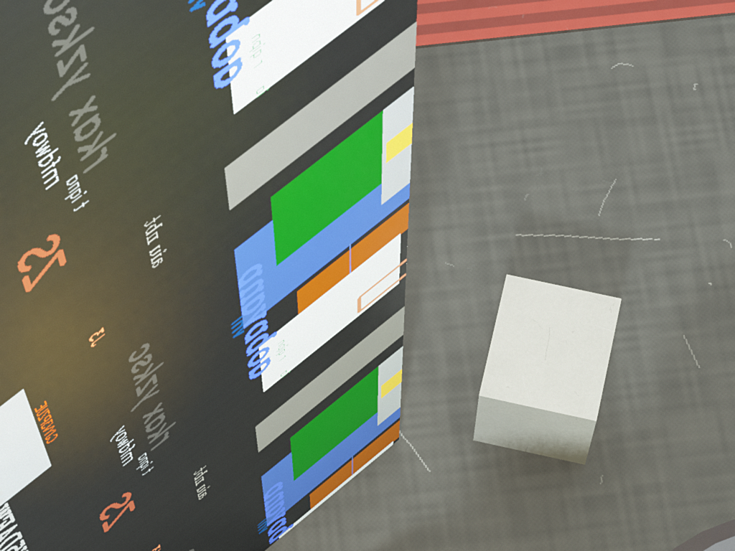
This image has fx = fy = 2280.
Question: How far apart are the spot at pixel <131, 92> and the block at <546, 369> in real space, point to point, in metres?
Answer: approximately 0.223 m

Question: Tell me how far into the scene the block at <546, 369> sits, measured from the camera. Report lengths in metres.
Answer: approximately 0.524 m

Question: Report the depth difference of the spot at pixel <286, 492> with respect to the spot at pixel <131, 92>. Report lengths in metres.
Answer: approximately 0.195 m

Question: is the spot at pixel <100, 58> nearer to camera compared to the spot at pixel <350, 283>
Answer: yes

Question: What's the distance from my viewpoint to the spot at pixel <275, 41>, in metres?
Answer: approximately 0.339 m

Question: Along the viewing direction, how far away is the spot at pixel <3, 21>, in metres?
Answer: approximately 0.280 m

